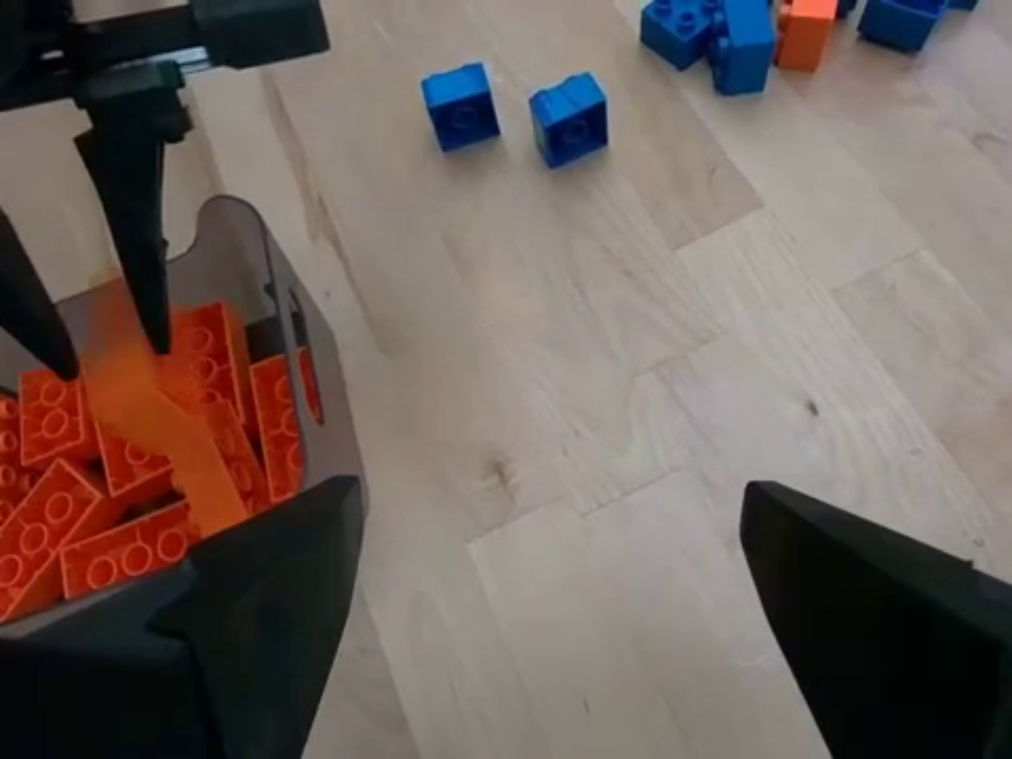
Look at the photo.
**Planning a pinch grasp on the blue block at pixel 458,98: how wide is it in centimeters? Tell me briefly.**
That'd be about 3.0cm.

**Give the depth of the blue block at pixel 458,98 relative to the camera. I need it in centimeters. Tell me briefly.**
Roughly 32.4cm.

